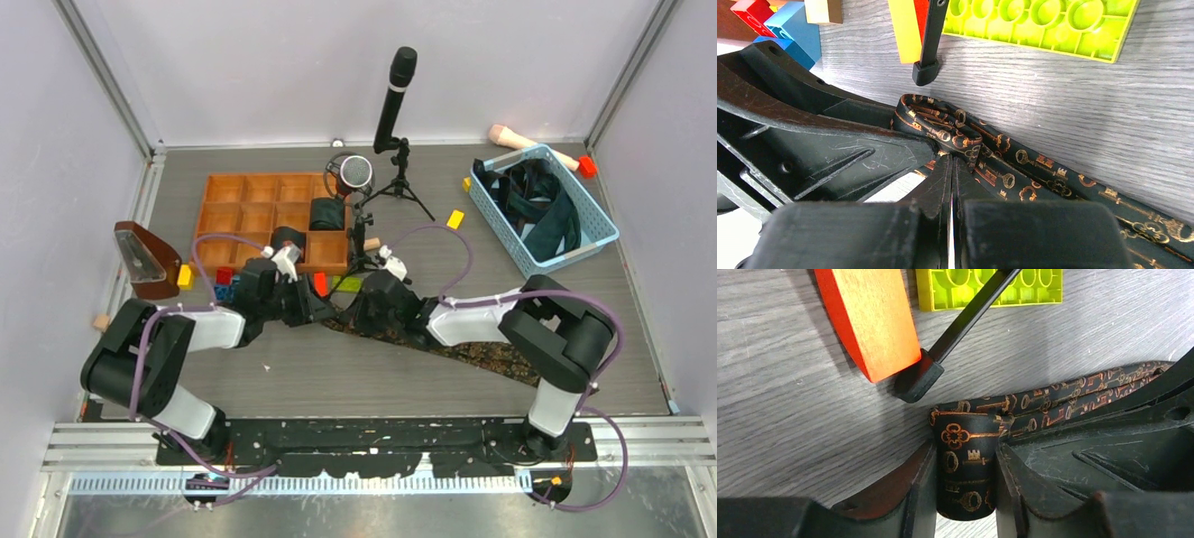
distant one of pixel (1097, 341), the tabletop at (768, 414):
pixel (1097, 341)
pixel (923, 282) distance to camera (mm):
128
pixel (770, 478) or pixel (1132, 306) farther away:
pixel (1132, 306)
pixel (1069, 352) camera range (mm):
226
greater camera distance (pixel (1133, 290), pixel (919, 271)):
pixel (1133, 290)
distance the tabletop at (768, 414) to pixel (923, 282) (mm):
74
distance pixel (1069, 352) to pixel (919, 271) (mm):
138
